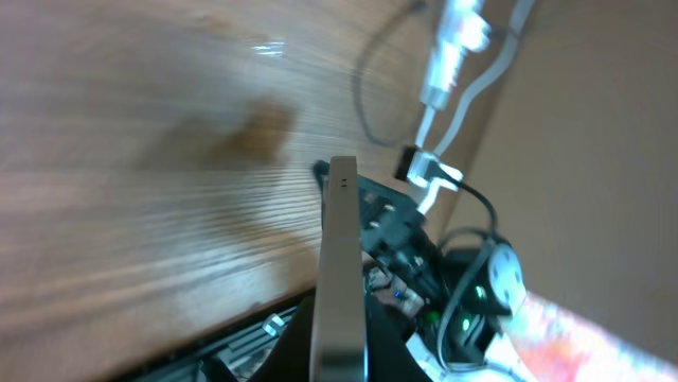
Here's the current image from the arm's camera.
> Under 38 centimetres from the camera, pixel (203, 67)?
Yes.
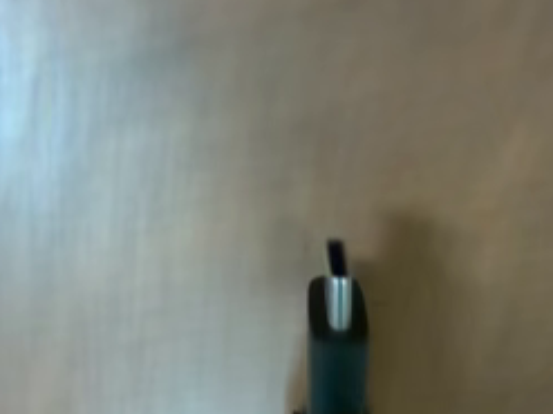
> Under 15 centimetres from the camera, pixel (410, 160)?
Yes.
